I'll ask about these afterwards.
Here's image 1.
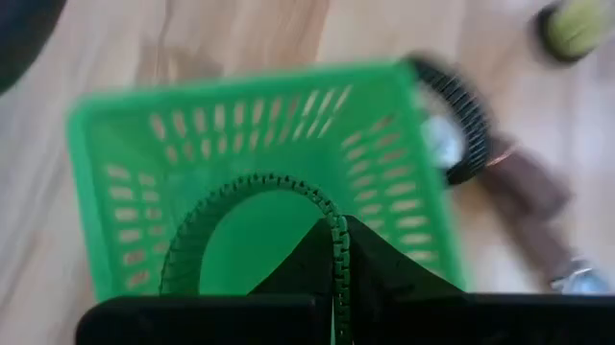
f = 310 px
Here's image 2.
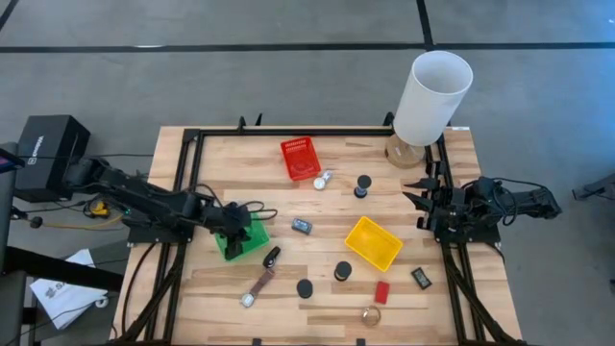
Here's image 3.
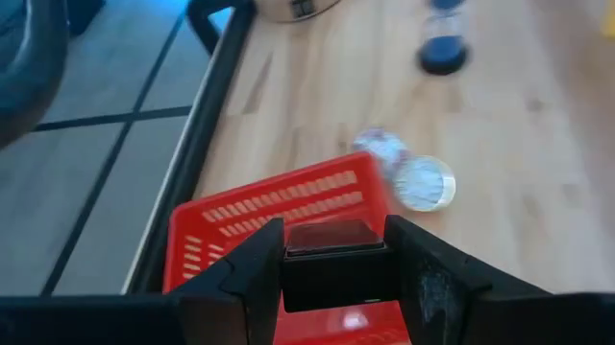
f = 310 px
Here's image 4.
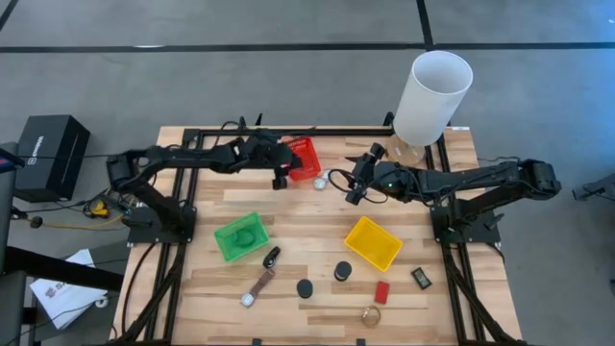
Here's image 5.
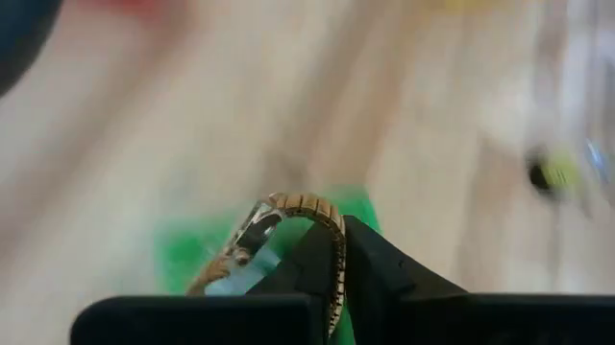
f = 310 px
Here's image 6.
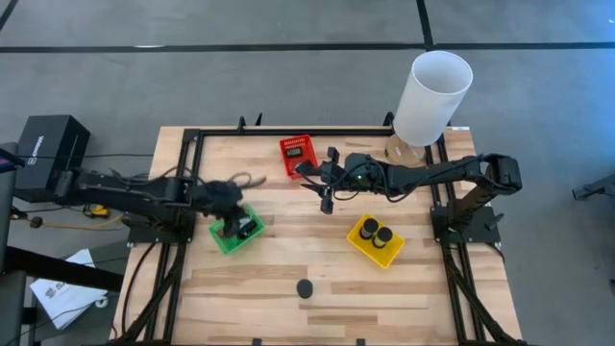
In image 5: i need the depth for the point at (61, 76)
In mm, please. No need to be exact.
223 mm
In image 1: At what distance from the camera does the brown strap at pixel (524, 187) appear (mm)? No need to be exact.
165 mm
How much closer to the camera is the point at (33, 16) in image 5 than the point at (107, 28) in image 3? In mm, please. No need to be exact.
2480 mm
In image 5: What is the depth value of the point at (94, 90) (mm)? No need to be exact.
226 mm
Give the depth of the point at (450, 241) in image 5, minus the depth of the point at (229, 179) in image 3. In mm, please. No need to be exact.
-45 mm
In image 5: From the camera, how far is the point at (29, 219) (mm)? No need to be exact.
189 mm
